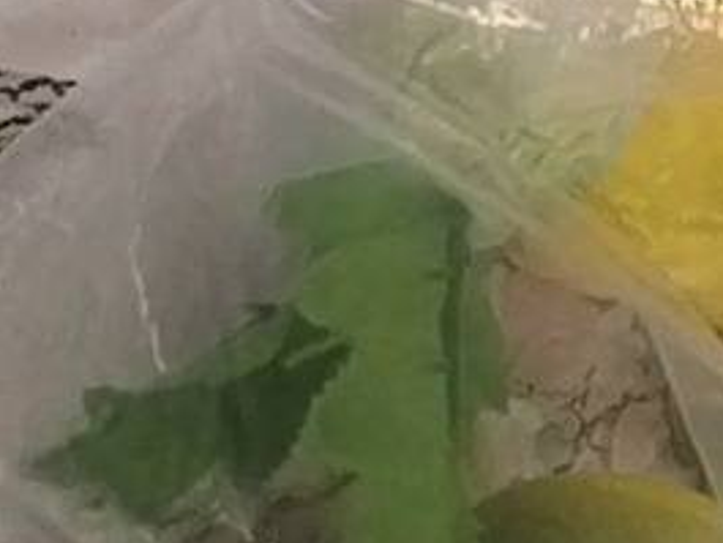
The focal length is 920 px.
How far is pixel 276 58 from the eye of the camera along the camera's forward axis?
13.7cm

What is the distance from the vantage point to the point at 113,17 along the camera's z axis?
0.443 feet

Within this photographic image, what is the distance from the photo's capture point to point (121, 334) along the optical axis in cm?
12.4

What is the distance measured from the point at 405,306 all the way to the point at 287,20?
60mm

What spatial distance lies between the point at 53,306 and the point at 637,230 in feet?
0.306

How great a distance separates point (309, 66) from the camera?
13.3cm

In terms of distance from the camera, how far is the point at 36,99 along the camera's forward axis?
12.5 cm

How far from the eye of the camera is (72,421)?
0.118 meters

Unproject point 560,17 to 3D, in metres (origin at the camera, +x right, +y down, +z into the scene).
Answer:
(0.028, -0.037, 0.127)

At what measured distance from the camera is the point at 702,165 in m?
0.148

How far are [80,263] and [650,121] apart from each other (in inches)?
3.62

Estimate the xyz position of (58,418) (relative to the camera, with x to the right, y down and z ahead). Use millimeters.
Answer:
(-41, 19, 118)

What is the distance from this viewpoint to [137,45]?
0.448 ft

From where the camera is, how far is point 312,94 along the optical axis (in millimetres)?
130

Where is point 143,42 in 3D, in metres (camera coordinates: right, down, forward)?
(-0.034, -0.036, 0.137)
